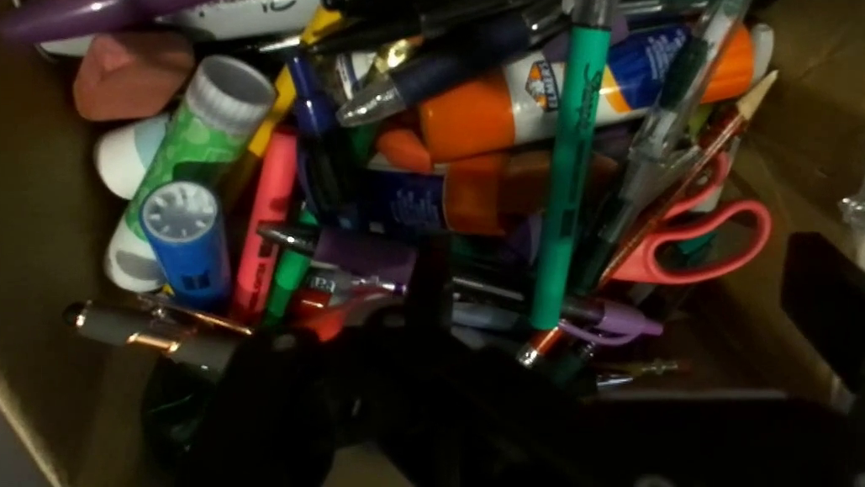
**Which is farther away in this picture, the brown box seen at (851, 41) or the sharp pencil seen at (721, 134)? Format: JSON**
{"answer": "sharp pencil"}

